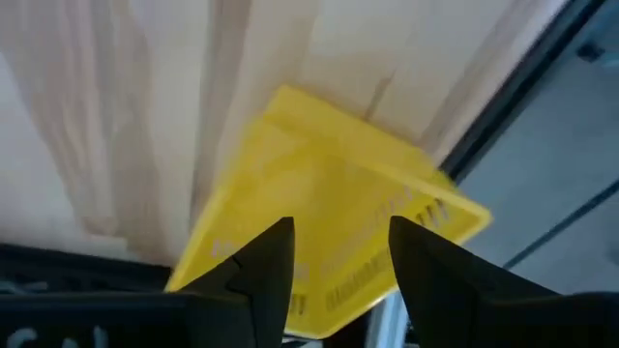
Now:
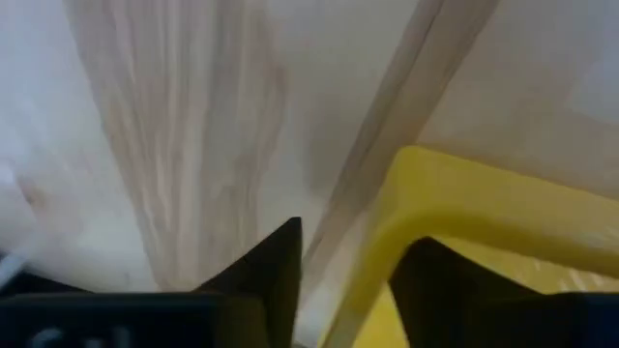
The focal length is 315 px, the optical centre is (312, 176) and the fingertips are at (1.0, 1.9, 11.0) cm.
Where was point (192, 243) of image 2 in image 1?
[105, 178]
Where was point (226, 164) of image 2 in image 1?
[120, 107]
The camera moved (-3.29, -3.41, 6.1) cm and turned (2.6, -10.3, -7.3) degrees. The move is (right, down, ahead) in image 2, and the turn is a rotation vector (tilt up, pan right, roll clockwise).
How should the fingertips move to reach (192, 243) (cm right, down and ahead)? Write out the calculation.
In image 1: (105, 178)
Lens distortion: small
Without the rotation = (105, 178) rotated by (-2.6, 10.3, 7.3) degrees = (179, 171)
Parallax in y = 171 - 243 = -72 px
Pixels from centre = 171 - 176 = -5 px
Depth = (focal length * move down - pixels from centre * move ahead) / parallax = (315 * (-3.41) - (-5) * 6.1) / (-72) = (-1074.15 - (-30.5)) / (-72) = -1043.65 / (-72) = 14.5 cm
Right of the camera = (x - centre x) * depth / focal length = (192 - 312) * 14.5 / 315 = -5.5 cm
Down from the camera = (y - centre y) * depth / focal length = (243 - 176) * 14.5 / 315 = 3.1 cm
Offset = (right, down, depth) - fingertips = (-5.5, 3.1, 14.5) - (1.0, 1.9, 11.0) = (-6.5, 1.2, 3.5) cm
Between the fingers? no
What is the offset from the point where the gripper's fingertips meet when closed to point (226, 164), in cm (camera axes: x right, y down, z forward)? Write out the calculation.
In image 1: (120, 107)
Lens distortion: small
Without the rotation = (120, 107) rotated by (-2.6, 10.3, 7.3) degrees = (200, 109)
Parallax in y = 109 - 164 = -55 px
Pixels from centre = 109 - 176 = -67 px
Depth = (focal length * move down - pixels from centre * move ahead) / parallax = (315 * (-3.41) - (-67) * 6.1) / (-55) = (-1074.15 - (-408.7)) / (-55) = -665.45 / (-55) = 12.1 cm
Right of the camera = (x - centre x) * depth / focal length = (226 - 312) * 12.1 / 315 = -3.3 cm
Down from the camera = (y - centre y) * depth / focal length = (164 - 176) * 12.1 / 315 = -0.5 cm
Offset = (right, down, depth) - fingertips = (-3.3, -0.5, 12.1) - (1.0, 1.9, 11.0) = (-4.3, -2.4, 1.1) cm
Between the fingers? no
